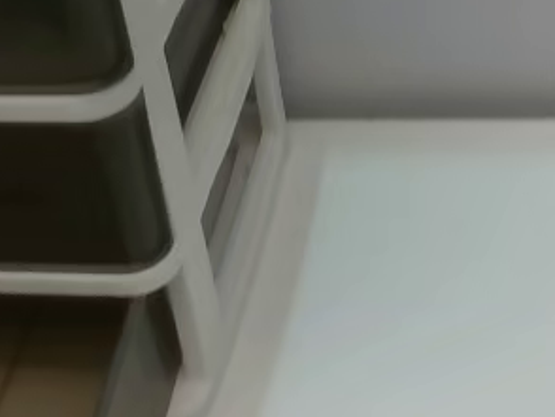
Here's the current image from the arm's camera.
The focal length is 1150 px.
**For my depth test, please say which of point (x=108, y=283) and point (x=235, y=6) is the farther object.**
point (x=235, y=6)

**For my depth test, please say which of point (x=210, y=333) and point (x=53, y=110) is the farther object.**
point (x=210, y=333)

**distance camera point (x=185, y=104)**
0.528 m

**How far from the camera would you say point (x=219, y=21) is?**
0.587 m

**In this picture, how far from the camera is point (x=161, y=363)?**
0.526 m

